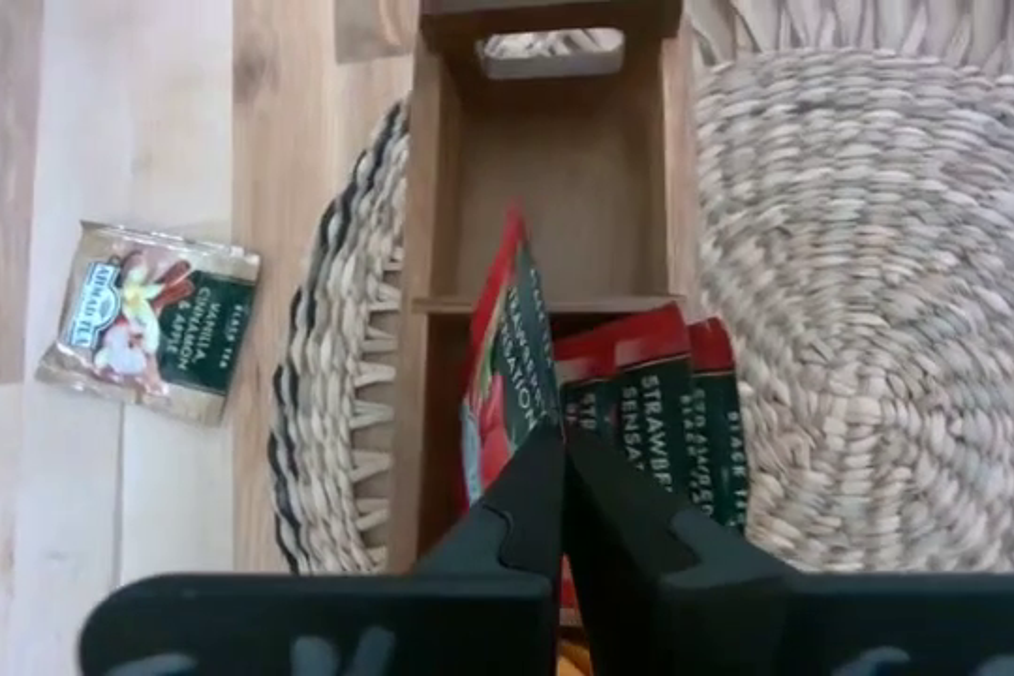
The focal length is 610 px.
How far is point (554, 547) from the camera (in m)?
0.065
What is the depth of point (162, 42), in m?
0.251
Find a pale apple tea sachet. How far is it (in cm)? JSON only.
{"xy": [158, 293], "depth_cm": 22.6}
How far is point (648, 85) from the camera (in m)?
0.176
